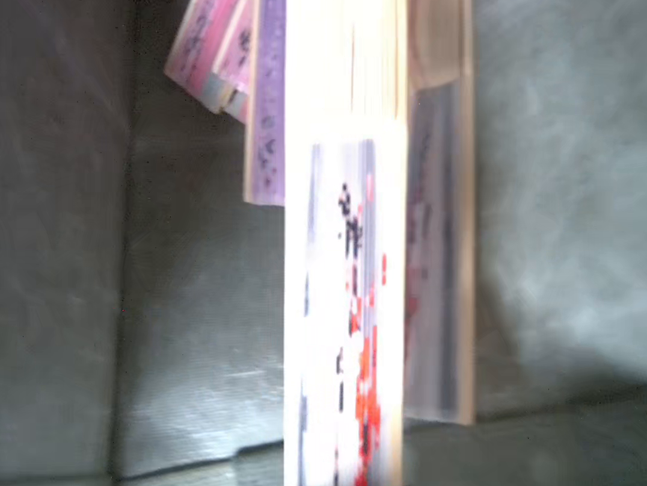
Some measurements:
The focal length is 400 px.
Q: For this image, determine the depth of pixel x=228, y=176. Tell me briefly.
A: Looks like 17.4 cm.
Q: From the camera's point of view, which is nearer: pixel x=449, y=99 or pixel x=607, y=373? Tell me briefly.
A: Pixel x=607, y=373 is closer to the camera.
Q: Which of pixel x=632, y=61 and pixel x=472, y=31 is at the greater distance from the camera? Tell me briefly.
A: That would be pixel x=472, y=31.
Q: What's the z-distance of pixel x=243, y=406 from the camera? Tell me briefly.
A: Somewhere near 14.4 cm.
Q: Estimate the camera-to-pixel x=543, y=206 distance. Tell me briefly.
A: About 12.6 cm.
